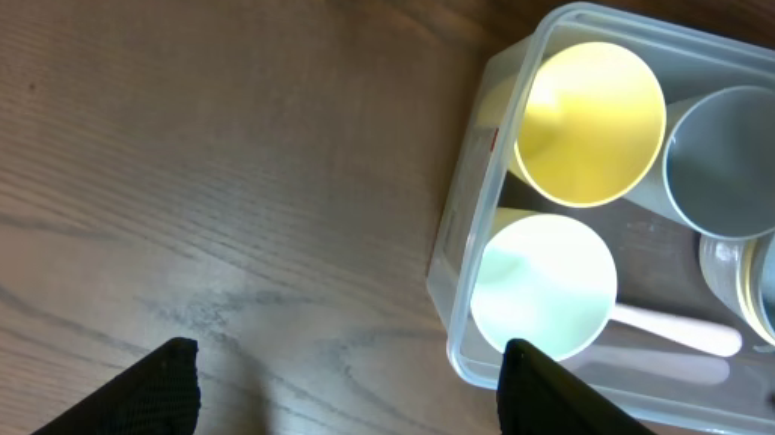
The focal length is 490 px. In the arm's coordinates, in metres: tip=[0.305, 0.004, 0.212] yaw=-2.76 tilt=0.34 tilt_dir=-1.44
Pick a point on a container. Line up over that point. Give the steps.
Container: at (701, 63)
Spot straight below the gripper: (310, 199)
Offset right in the image: about 0.189 m
Offset up in the image: about 0.079 m
Image right, in the arm's axes = (cos(yaw), sin(yaw)) = (cos(-2.76), sin(-2.76)) = (-0.928, -0.372)
Image up, in the arm's axes = (-sin(yaw), cos(yaw)) = (0.372, -0.928)
Move = offset right * image right + offset up * image up = 0.189 * (-0.928, -0.372) + 0.079 * (0.372, -0.928) = (-0.146, -0.144) m
Target = tip + move = (0.305, 0.004) + (-0.146, -0.144) = (0.159, -0.140) m
Distance to move = sqrt((-0.146)^2 + (-0.144)^2) = 0.205 m
Lined up to begin with (within 0.02 m)? 0.205 >= 0.02, so no
